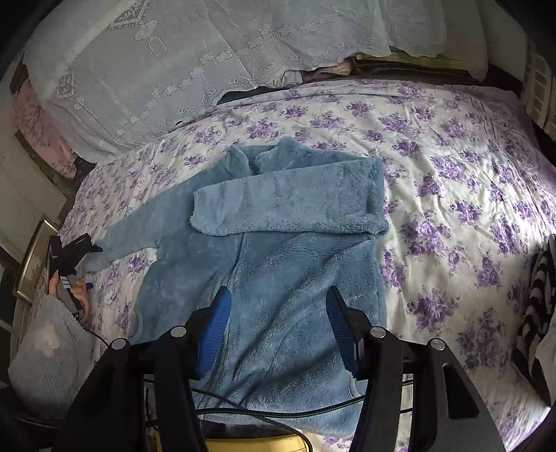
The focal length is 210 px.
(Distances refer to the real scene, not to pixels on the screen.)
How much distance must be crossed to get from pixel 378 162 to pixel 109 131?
3.403 feet

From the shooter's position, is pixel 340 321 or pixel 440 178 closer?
pixel 340 321

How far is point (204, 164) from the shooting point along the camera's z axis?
1.535 feet

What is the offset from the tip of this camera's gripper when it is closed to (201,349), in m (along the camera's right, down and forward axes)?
(-0.031, 0.007, -0.059)

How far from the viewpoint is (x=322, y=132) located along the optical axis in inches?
15.78

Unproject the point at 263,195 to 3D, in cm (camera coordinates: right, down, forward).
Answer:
(-2.3, -6.1, 31.8)

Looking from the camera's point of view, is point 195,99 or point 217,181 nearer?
point 217,181

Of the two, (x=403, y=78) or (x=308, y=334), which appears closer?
(x=308, y=334)

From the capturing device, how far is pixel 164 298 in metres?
0.273

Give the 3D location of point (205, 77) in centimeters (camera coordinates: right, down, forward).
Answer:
(-25.0, -53.9, 54.3)

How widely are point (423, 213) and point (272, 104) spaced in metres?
0.456

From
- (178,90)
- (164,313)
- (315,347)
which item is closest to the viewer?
(315,347)

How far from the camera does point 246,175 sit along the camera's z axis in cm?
37.1

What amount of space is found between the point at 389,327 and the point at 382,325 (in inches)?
1.02

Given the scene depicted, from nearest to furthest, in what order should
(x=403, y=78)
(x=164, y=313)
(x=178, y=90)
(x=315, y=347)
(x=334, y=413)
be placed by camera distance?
1. (x=334, y=413)
2. (x=315, y=347)
3. (x=164, y=313)
4. (x=403, y=78)
5. (x=178, y=90)

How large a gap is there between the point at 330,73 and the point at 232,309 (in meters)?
0.693

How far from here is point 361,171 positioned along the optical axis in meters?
0.291

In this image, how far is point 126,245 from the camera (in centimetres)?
35.7

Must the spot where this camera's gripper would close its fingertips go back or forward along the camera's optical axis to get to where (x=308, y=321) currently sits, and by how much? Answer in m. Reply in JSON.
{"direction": "forward", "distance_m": 0.073}

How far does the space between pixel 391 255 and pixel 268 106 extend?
480 mm

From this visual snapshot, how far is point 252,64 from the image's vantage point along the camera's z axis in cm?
51.6

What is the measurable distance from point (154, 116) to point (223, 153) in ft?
1.602

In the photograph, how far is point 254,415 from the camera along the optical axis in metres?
0.146

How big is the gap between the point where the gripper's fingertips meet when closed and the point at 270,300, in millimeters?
107

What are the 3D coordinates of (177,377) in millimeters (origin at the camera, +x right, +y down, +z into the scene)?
(-33, 45, 52)

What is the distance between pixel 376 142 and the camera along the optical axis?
1.151ft

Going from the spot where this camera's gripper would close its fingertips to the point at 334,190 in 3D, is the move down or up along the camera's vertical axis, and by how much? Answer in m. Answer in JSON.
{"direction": "up", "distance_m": 0.101}
